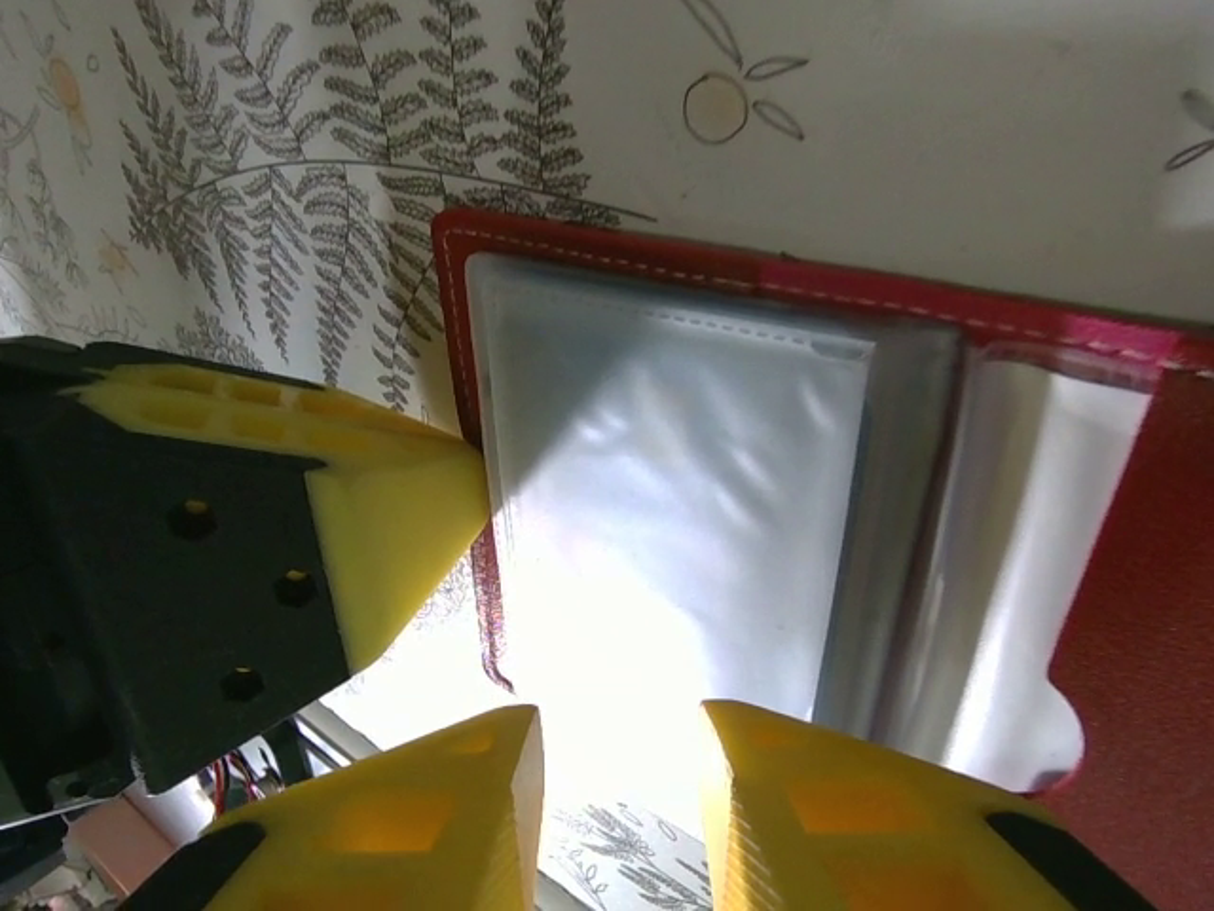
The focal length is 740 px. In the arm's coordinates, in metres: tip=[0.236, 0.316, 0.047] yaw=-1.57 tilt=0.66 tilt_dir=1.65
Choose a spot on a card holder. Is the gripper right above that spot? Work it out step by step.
Card holder: at (1139, 646)
Going straight down, the gripper lands at: (709, 642)
Offset right in the picture ≈ 0.048 m
Offset up in the picture ≈ 0.019 m
Picture right, in the arm's axes = (cos(yaw), sin(yaw)) = (cos(-1.57), sin(-1.57)) = (0.001, -1.000)
Picture up, in the arm's axes = (-sin(yaw), cos(yaw)) = (1.000, 0.001)
Move = offset right × picture right + offset up × picture up = 0.048 × (0.001, -1.000) + 0.019 × (1.000, 0.001) = (0.019, -0.048) m
Goal = tip + move = (0.236, 0.316) + (0.019, -0.048) = (0.255, 0.268) m
Length of the move = √(0.019² + (-0.048)²) = 0.052 m
Lined up (within 0.02 m)? 0.052 ≥ 0.02, so no
